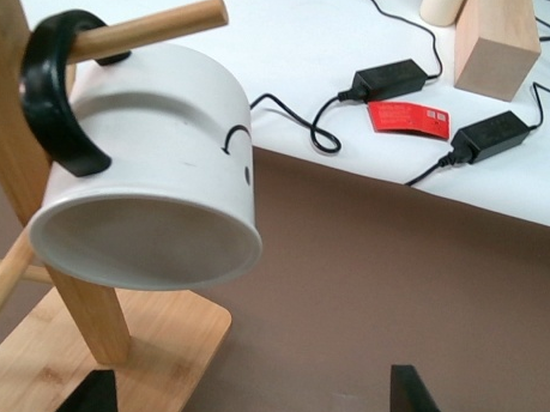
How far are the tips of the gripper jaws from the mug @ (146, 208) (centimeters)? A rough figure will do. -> 9 centimeters
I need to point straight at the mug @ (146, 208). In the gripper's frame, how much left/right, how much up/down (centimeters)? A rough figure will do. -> 5 centimeters left, 6 centimeters up
